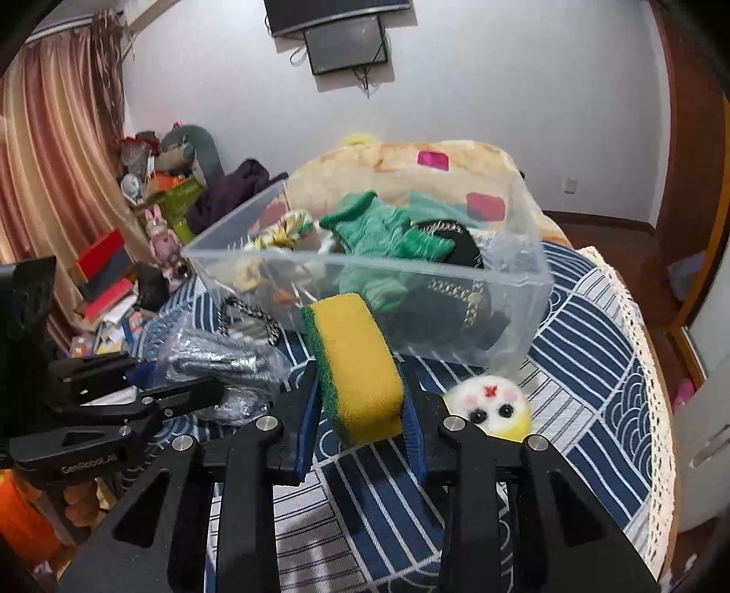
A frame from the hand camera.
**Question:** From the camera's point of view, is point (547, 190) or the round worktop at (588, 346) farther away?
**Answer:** Point (547, 190).

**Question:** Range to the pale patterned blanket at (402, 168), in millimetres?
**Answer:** 625 mm.

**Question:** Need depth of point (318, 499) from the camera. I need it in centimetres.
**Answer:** 11.5 cm.

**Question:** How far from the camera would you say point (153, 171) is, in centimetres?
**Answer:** 126.1 cm.

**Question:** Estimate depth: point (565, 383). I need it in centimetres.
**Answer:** 13.2 cm.

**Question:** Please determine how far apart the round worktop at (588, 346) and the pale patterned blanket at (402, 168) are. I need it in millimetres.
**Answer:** 603 mm.

